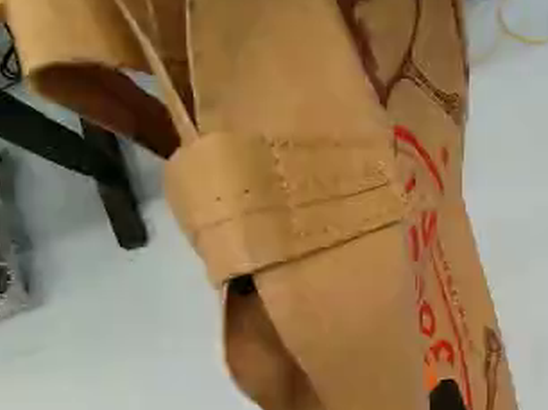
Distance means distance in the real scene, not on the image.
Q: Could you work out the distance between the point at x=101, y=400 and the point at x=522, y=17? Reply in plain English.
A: roughly 1.51 m
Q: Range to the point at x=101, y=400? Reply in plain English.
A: The point at x=101, y=400 sits about 1.21 m away.
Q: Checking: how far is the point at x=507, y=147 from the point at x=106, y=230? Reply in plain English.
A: Close to 1.10 m.
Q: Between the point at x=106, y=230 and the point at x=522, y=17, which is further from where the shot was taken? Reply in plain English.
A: I'd go with the point at x=106, y=230.
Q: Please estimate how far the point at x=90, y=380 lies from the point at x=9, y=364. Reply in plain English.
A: roughly 0.24 m
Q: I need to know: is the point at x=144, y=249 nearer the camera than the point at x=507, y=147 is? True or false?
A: False.
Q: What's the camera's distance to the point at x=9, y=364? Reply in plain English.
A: It's 1.33 m away.
